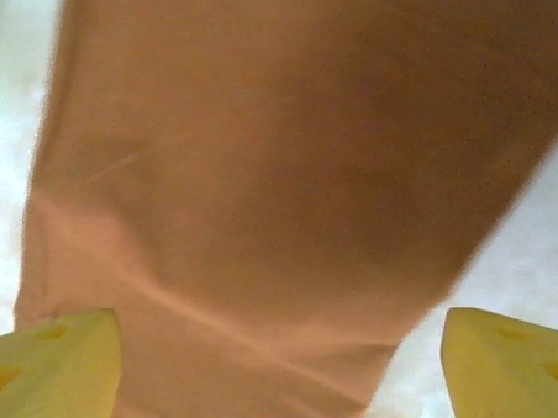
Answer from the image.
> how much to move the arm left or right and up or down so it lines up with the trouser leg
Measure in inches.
Right: 0.3 inches; up: 0.1 inches
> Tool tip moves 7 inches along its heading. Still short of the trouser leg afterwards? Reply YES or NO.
NO
